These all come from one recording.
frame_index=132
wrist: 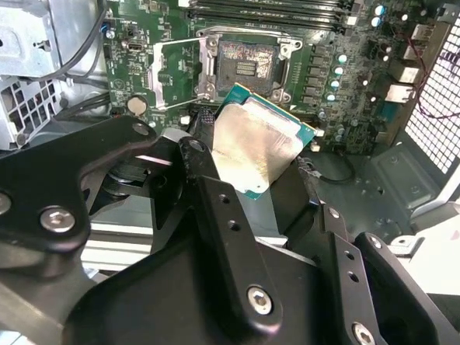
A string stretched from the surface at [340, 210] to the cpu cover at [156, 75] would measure eight inches.
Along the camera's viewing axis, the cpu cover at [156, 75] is ten inches out.
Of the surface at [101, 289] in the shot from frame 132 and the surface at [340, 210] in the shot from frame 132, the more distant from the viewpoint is the surface at [340, 210] in the shot from frame 132.
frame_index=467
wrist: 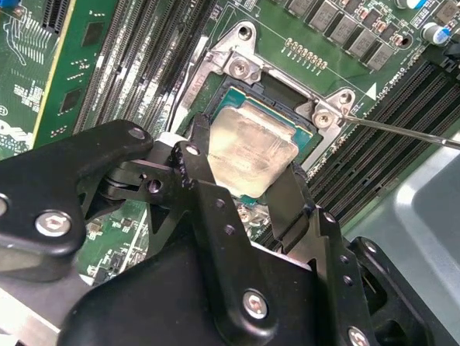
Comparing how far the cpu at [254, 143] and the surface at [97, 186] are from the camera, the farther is the cpu at [254, 143].
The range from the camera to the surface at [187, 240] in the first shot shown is three inches.
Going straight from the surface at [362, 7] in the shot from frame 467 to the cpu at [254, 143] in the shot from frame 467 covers three inches.
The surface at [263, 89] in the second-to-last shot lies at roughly thirteen inches from the camera.
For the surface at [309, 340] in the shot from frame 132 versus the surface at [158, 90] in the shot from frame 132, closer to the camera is the surface at [309, 340] in the shot from frame 132.
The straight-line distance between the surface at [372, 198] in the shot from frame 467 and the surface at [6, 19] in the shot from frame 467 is eight inches.
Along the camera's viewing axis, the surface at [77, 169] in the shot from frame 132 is three inches out.
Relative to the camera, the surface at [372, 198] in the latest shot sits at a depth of seven inches.
